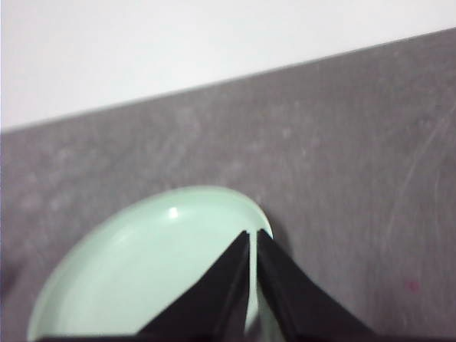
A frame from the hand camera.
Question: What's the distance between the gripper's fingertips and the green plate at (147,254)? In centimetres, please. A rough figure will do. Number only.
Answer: 24

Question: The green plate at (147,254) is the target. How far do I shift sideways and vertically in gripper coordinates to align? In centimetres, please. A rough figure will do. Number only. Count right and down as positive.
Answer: [-10, 14]

